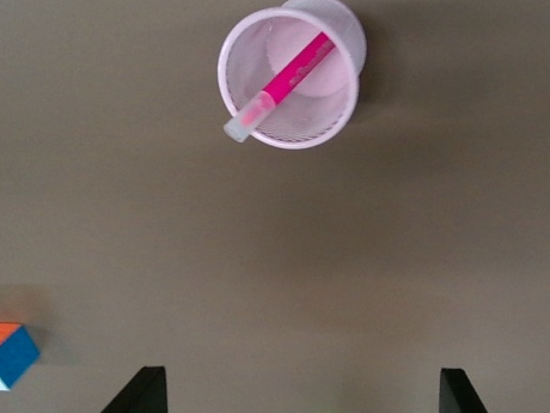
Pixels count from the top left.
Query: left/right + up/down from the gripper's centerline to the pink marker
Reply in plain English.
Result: Depth aside, aligning with the pink marker needs a move of 44 mm to the left and 108 mm up.
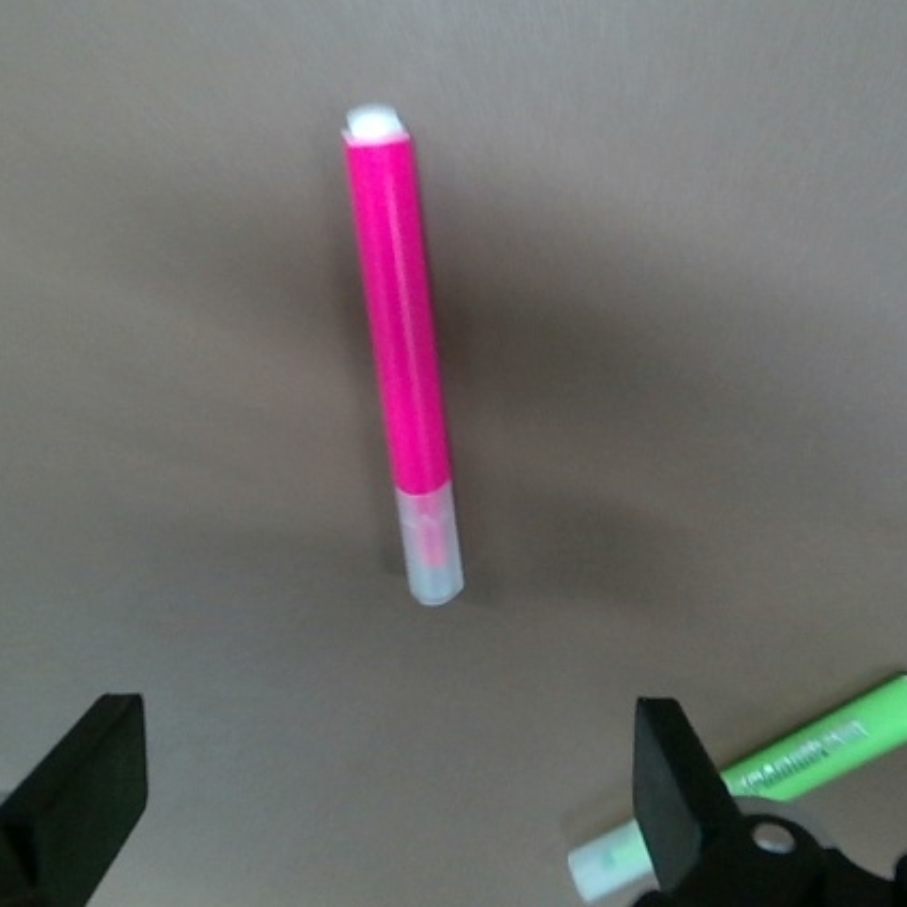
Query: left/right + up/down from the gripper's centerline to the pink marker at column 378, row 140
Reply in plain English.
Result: Depth aside, aligning with the pink marker needs a move of 5 mm to the left and 119 mm up.
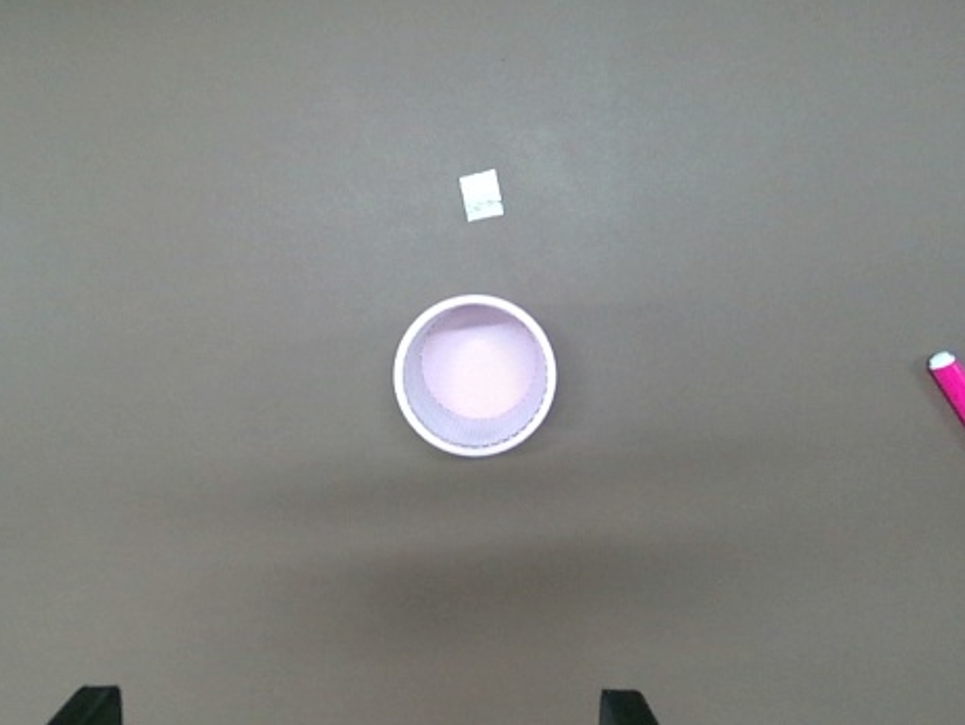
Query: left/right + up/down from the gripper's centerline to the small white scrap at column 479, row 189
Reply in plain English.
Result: Depth aside, aligning with the small white scrap at column 479, row 189 needs a move of 52 mm to the right and 167 mm up.
